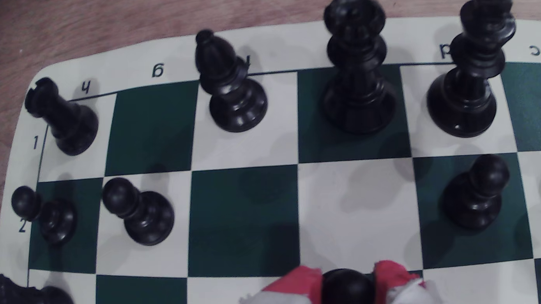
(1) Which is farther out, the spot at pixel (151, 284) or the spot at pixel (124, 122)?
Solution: The spot at pixel (124, 122).
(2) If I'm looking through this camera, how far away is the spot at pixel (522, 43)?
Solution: About 16.0 centimetres.
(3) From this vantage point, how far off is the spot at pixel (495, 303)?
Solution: About 12.5 centimetres.
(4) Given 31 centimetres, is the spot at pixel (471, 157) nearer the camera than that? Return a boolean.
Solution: True
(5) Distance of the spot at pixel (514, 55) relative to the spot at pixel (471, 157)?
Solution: About 4.8 centimetres.
